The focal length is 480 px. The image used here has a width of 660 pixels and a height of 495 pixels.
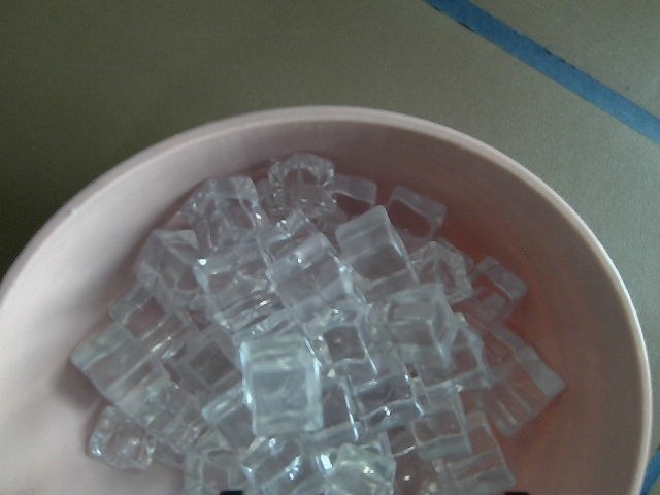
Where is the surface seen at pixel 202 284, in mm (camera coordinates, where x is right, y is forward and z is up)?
(-44, 165, -13)

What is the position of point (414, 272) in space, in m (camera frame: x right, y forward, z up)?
(0.028, 0.161, -0.009)

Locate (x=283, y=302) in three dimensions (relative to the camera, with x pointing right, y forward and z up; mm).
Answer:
(-16, 157, -19)

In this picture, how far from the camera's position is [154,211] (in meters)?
0.161

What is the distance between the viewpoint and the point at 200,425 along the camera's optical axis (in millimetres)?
177

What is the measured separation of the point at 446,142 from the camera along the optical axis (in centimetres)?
12.7

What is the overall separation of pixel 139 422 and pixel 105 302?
0.046 m

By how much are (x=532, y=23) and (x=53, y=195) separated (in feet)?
0.753

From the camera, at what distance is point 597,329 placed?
0.154 meters

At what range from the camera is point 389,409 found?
17.0cm

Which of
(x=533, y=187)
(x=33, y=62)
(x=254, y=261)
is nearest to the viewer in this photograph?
(x=533, y=187)

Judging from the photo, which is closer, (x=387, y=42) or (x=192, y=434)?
(x=192, y=434)

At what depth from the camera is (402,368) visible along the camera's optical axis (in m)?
0.165

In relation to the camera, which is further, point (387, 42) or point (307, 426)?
point (387, 42)

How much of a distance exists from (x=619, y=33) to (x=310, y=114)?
7.27 inches

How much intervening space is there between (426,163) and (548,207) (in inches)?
1.49

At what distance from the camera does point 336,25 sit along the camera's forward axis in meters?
0.210

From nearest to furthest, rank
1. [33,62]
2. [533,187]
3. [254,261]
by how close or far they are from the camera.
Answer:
[533,187] → [254,261] → [33,62]

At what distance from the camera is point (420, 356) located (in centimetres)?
16.2

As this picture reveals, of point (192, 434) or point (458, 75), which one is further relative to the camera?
point (458, 75)

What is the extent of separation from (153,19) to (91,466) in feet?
0.596

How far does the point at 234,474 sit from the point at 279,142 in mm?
122

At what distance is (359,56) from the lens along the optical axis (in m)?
0.213
